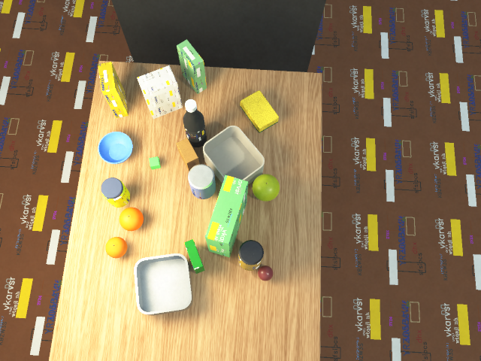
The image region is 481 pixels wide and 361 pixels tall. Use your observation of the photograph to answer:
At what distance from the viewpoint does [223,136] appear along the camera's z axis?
1486 millimetres

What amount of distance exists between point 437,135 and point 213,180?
4.483ft

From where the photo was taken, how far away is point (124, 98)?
1.534 m

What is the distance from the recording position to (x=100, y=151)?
1.480 metres

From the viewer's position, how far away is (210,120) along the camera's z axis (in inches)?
60.92

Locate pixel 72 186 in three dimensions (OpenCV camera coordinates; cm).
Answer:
(-74.7, 2.5, 219.9)

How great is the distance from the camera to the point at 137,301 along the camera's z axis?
4.332ft

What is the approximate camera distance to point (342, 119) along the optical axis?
91.08 inches

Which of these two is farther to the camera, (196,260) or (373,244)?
(373,244)

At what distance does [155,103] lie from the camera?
1.465 meters

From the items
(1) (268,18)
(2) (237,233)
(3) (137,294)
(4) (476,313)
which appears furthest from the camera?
(4) (476,313)

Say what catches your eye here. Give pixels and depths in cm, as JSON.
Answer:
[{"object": "bin", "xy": [163, 284], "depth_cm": 138.7}, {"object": "sponge", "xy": [259, 111], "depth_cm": 151.8}]

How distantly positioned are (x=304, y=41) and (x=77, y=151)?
3.674 feet

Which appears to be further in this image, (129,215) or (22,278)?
(22,278)

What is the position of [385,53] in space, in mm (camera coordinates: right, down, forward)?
(713, -625, 2426)

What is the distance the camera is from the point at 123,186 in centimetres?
139.1

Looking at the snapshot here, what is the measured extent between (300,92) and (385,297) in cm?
99.6

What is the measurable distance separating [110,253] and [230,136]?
49.6cm
